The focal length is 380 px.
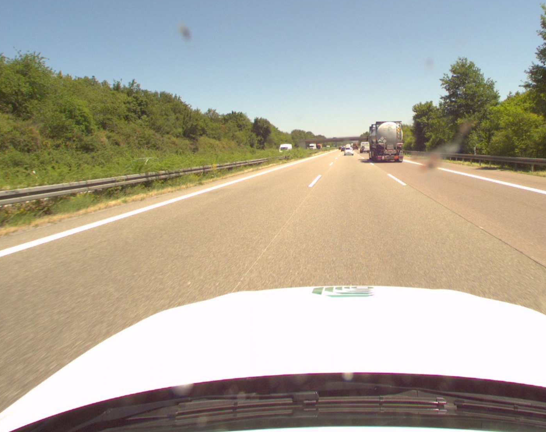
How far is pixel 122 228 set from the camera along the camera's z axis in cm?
824

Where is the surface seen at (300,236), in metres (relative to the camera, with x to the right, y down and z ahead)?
(0.52, 0.34, 6.61)

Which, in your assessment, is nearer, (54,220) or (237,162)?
(54,220)

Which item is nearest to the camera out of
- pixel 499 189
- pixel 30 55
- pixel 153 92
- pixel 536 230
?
pixel 536 230

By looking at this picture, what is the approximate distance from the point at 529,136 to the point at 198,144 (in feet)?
208

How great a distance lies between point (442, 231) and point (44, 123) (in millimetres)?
46540

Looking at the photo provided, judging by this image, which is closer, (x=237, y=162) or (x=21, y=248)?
(x=21, y=248)

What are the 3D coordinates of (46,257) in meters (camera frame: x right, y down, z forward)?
(-3.28, 0.52, 6.51)

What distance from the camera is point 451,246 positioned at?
547 centimetres

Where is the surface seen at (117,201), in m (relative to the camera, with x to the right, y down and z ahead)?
(-4.60, -0.54, 12.65)

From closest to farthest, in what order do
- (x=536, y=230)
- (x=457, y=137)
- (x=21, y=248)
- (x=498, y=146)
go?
(x=536, y=230) < (x=21, y=248) < (x=498, y=146) < (x=457, y=137)

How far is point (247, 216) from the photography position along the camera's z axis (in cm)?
872

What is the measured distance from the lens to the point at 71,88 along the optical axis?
52.6 m

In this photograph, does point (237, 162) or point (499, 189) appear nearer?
point (499, 189)

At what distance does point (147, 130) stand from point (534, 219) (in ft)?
205

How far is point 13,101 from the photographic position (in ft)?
150

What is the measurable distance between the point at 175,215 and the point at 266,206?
2.24m

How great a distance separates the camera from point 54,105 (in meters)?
48.8

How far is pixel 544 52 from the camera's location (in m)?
19.3

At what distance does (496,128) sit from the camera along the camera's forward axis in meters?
32.4

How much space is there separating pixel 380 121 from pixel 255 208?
91.5 ft

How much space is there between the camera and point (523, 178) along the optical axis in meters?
14.7

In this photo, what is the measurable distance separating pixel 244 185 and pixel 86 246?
9.59 metres
